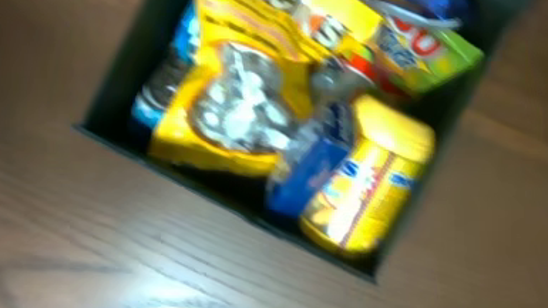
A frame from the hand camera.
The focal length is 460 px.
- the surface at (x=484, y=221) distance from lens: 33 cm.
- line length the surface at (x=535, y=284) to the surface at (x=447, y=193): 10 cm.
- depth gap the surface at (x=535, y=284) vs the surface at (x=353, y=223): 5 cm.
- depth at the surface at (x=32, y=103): 37 cm.
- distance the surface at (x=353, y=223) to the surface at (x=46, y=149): 24 cm.
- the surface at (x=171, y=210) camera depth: 36 cm.
